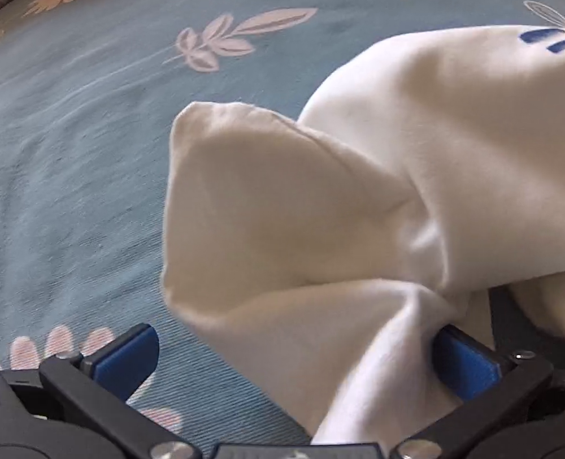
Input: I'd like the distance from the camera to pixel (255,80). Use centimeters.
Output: About 26.7 cm.
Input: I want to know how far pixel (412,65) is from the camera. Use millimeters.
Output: Roughly 124 mm.
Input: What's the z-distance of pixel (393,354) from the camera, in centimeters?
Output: Roughly 11.3 cm.
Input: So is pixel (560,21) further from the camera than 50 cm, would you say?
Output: No.
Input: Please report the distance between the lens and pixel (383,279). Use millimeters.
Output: Looks like 130 mm.
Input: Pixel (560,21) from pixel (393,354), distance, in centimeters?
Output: About 34.0 cm apart.
